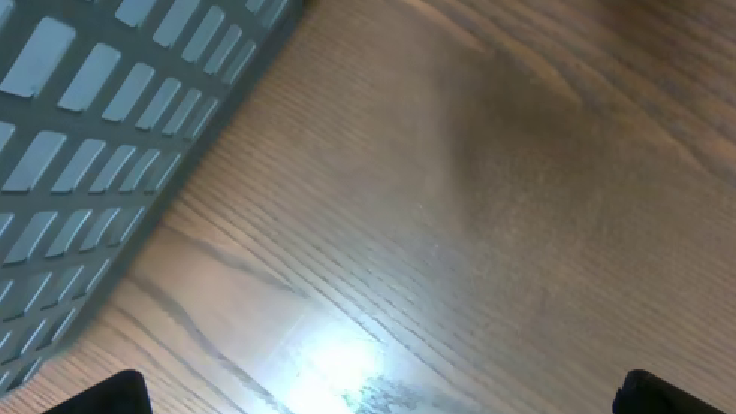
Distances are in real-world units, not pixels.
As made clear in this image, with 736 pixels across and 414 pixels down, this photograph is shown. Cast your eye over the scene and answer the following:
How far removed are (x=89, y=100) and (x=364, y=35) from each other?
172mm

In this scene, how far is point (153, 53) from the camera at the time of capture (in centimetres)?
19.5

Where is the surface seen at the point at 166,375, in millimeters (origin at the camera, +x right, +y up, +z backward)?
(-132, -111, -316)

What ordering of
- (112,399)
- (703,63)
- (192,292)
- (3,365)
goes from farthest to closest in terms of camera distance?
1. (192,292)
2. (703,63)
3. (3,365)
4. (112,399)

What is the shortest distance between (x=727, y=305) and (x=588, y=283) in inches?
2.95

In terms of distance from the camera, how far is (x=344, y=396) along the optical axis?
29.5 centimetres

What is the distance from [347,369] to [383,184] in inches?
4.56

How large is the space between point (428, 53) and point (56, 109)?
201mm

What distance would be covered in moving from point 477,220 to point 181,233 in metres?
0.189

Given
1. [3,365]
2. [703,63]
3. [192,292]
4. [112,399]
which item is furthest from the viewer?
[192,292]

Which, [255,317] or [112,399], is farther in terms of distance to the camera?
[255,317]

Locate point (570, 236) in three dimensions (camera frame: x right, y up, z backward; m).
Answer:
(0.117, -0.017, -0.277)

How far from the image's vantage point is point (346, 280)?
29.8 centimetres

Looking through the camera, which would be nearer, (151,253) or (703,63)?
(703,63)

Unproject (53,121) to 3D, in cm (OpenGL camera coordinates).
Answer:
(-10.9, 2.9, -17.0)

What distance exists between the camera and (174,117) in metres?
0.241

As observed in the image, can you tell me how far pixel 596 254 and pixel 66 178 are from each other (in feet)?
0.872

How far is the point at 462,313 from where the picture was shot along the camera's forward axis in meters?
0.285

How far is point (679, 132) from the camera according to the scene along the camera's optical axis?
0.885 feet

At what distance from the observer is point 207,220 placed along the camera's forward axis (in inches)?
12.41

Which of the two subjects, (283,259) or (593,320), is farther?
(283,259)

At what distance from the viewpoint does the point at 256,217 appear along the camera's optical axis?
310 mm

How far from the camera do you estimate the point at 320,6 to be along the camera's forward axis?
309 mm
